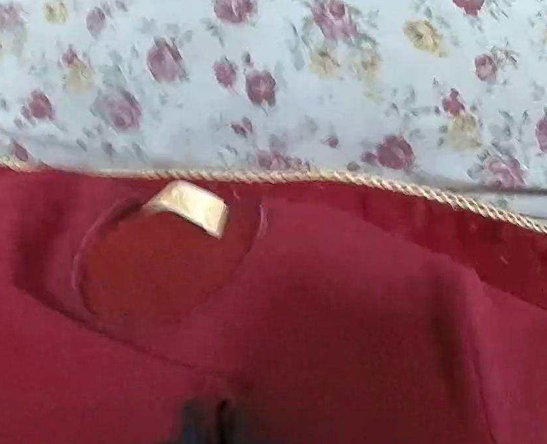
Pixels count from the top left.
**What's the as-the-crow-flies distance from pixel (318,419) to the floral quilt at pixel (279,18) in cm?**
~22.5 centimeters

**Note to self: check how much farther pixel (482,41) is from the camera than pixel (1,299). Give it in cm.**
Roughly 6.9 centimeters.

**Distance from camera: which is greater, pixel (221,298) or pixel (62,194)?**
It would be pixel (62,194).

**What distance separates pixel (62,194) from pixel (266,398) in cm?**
The distance is about 16.8 centimeters.

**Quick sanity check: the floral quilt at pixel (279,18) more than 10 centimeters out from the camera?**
Yes.

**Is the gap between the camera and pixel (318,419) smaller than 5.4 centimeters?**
No.

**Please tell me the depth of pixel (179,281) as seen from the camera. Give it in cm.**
The depth is 17.4 centimeters.

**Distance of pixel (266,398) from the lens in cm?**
It's roughly 13.0 centimeters from the lens.

